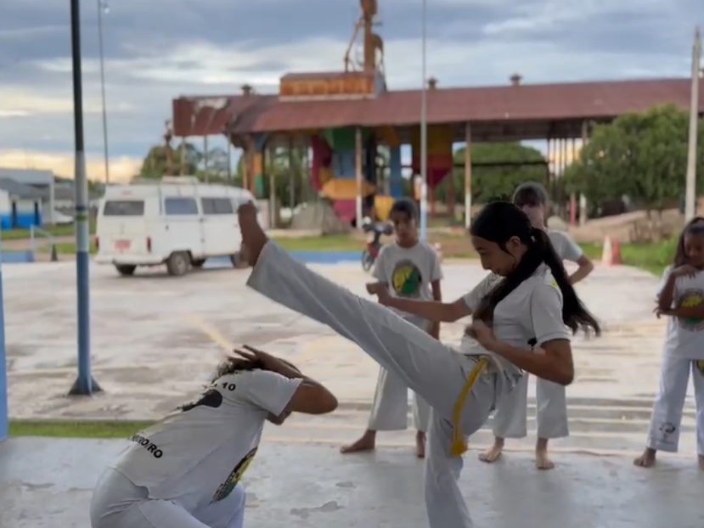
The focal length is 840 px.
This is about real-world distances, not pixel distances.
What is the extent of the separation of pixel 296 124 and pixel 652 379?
19703 millimetres

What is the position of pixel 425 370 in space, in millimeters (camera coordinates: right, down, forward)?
(242, 349, 2743)

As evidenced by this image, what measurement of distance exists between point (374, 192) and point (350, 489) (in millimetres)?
25583

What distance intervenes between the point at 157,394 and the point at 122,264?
1085cm

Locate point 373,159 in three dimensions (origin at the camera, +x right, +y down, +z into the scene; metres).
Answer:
(0.74, -3.66, 29.24)

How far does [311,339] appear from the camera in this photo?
938cm

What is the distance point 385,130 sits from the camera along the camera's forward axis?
89.8 ft

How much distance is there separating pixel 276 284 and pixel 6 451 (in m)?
2.89

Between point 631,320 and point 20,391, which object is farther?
point 631,320

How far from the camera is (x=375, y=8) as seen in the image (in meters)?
26.7

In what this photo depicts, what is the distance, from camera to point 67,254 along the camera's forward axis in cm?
2391

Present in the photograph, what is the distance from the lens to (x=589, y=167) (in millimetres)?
23027

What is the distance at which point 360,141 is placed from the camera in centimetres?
2614

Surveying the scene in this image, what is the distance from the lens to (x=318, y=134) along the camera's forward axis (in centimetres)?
2739

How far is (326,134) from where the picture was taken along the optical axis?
1082 inches

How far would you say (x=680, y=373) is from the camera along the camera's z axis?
4415 millimetres

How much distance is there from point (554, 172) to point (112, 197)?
18504 mm

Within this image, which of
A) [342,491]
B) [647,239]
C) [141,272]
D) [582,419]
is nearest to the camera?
[342,491]

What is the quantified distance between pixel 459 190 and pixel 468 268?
22.5 m

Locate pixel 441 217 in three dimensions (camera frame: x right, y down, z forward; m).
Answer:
(3.36, -1.75, 31.64)

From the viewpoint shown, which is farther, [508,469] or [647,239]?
[647,239]

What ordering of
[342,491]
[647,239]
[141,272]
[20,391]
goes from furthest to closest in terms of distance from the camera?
[647,239] → [141,272] → [20,391] → [342,491]

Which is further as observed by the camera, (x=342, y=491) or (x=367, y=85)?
(x=367, y=85)
